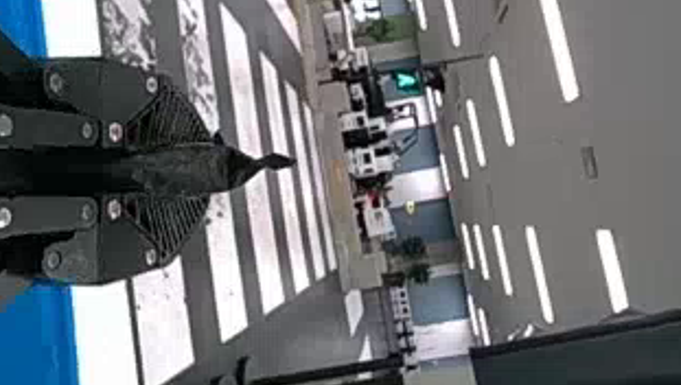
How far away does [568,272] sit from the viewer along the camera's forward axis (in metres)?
4.943

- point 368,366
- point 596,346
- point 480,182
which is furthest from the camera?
point 480,182

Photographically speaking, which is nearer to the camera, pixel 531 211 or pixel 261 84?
pixel 261 84

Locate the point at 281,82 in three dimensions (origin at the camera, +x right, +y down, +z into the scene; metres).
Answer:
(-0.628, -1.188, 5.048)

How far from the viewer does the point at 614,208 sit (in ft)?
11.845

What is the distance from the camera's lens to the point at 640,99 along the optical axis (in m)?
2.934

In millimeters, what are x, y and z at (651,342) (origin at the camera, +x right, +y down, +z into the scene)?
(958, 463, 1437)

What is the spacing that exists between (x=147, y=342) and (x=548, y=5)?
408.9 cm

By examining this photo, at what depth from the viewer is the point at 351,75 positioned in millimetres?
8334

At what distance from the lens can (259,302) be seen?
3080 mm

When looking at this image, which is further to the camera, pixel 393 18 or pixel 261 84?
pixel 393 18

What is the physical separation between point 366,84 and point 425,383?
273.81 inches

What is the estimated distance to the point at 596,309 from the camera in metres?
4.388

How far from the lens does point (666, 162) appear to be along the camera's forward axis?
279.3 centimetres

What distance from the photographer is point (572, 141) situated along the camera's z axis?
4.170 m

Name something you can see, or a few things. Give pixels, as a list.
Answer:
- black package (182, 169)

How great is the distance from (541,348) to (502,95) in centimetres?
517.8

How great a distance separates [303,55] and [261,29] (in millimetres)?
1942
